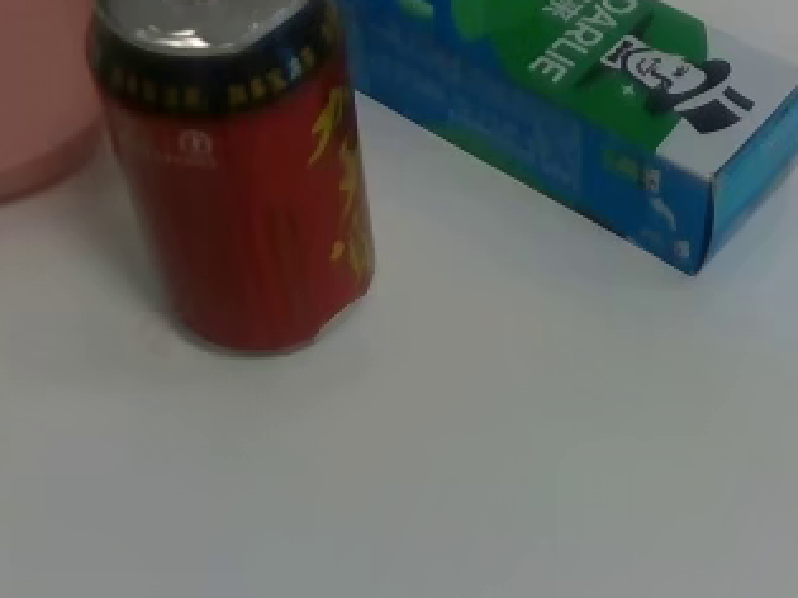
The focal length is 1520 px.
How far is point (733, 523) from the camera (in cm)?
42.7
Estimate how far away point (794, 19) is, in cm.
56.1
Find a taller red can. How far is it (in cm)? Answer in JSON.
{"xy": [239, 133], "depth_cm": 39.0}
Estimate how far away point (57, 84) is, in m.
0.525
